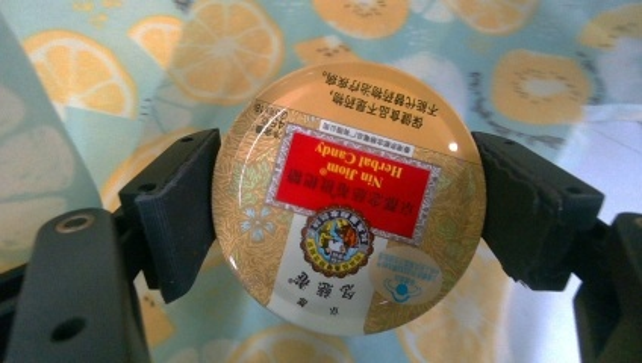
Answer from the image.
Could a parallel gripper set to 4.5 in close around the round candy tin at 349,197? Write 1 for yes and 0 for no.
1
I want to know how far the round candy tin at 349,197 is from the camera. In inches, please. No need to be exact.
3
